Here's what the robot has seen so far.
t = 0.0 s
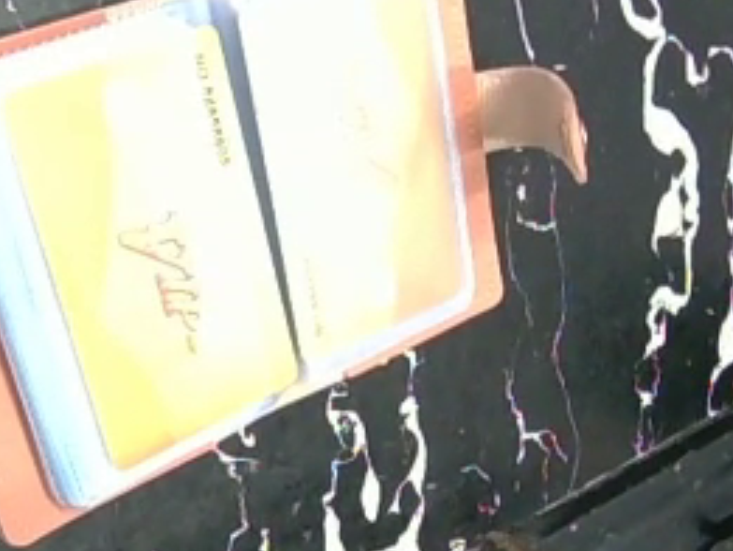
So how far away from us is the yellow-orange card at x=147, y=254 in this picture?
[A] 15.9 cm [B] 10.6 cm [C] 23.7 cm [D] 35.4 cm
C
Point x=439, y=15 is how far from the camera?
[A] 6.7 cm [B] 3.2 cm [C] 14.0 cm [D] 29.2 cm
D
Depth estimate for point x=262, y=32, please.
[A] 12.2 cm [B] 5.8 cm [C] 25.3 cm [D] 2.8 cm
C
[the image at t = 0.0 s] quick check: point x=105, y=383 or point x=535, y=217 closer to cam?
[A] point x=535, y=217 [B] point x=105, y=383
B
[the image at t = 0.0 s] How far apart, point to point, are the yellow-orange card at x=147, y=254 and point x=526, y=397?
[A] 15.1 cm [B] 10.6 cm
A
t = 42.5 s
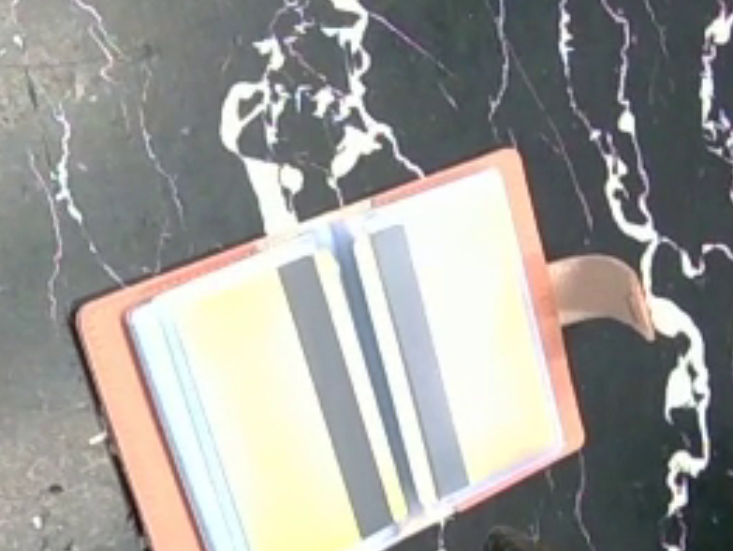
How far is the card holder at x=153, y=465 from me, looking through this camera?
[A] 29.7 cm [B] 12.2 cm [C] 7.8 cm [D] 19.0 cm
A
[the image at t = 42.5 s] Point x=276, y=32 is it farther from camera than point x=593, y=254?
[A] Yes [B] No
B
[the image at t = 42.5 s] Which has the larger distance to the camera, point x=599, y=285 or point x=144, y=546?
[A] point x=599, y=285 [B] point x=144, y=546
A
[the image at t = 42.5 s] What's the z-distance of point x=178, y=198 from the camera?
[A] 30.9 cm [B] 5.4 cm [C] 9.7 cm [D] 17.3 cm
A
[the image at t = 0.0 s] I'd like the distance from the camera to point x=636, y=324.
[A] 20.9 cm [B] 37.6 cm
B
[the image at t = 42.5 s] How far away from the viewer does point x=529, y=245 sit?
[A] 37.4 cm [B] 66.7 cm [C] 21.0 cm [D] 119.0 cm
A
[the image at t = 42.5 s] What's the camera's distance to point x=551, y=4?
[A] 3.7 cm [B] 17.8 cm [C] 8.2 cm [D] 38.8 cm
D
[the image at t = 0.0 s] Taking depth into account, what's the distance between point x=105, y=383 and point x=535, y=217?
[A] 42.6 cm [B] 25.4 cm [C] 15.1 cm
C
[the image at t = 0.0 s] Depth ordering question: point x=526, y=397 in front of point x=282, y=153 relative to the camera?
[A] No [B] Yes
A
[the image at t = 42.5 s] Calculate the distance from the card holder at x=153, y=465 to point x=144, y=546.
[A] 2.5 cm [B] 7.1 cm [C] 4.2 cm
A
